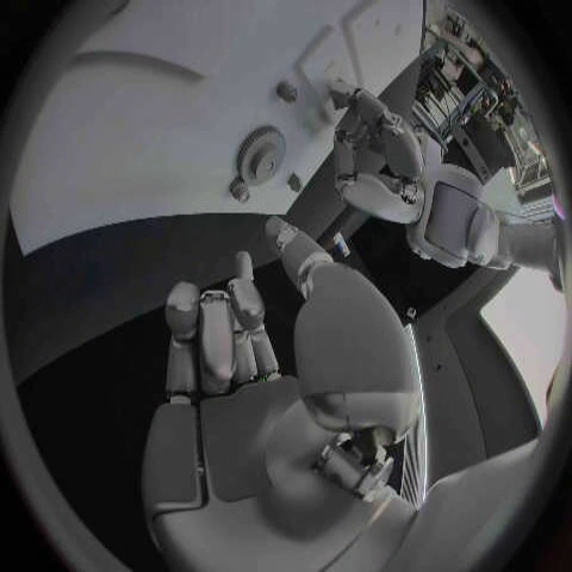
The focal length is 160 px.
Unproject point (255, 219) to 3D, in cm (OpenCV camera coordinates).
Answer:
(-4.7, -9.3, 27.5)

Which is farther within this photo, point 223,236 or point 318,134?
point 223,236

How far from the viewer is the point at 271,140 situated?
0.139m

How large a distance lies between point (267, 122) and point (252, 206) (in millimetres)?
113

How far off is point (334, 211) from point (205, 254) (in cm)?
51.0

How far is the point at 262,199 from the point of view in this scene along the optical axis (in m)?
0.238

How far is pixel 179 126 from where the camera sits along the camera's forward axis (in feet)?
0.271

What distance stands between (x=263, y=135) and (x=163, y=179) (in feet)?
0.326

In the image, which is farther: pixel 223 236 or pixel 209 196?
pixel 223 236

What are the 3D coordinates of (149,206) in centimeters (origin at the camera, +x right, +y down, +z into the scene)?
(-12.2, -5.8, 11.1)

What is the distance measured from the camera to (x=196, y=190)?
140 mm

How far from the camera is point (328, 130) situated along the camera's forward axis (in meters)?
0.191

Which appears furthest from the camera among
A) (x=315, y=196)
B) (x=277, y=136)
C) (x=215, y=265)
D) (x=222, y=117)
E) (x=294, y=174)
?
(x=315, y=196)

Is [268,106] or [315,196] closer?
[268,106]

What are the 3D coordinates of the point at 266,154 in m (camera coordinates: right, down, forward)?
(-0.016, -0.108, 0.144)

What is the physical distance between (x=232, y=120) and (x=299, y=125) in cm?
9.1

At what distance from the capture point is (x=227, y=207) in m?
0.196

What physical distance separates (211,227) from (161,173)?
10.8 cm

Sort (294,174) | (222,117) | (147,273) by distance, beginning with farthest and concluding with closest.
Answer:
(294,174) → (147,273) → (222,117)

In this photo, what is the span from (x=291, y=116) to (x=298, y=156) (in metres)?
0.068

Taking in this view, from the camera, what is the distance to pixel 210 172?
0.448 ft

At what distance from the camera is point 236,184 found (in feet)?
0.540

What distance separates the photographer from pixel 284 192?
262mm
